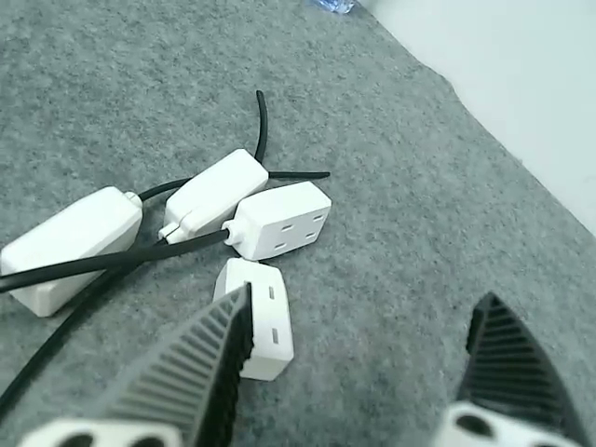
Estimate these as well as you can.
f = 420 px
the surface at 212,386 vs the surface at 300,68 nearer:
The surface at 212,386.
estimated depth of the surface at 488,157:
38 centimetres.
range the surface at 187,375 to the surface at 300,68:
27 centimetres.
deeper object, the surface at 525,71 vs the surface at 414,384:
The surface at 525,71.
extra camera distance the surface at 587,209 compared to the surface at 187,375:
31 centimetres.
